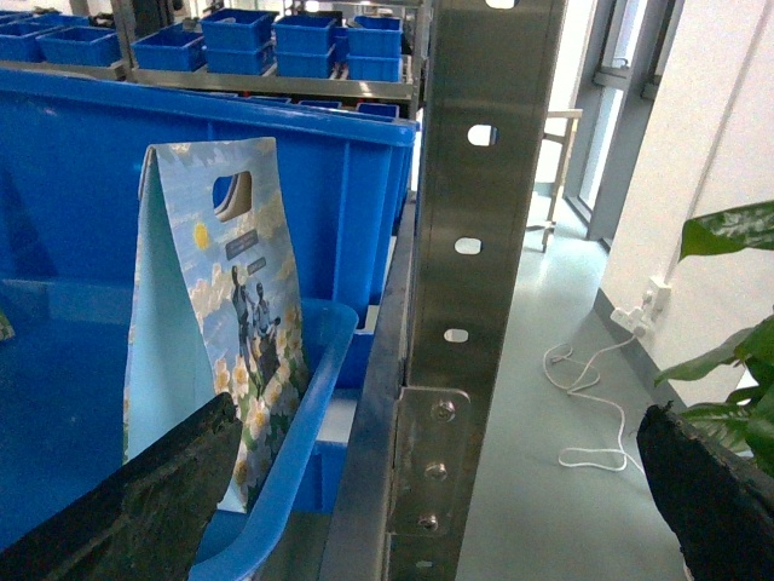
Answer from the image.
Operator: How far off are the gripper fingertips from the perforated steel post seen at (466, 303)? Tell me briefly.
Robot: Something like 140 mm.
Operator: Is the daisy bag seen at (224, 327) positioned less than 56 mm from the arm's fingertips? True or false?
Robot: false
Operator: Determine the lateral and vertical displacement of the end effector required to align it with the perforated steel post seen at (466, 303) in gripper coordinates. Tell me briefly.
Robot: Go 22 mm to the right and 50 mm down.
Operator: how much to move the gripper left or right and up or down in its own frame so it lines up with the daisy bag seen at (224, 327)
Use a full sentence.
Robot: The gripper should go 86 mm to the left and 44 mm down.
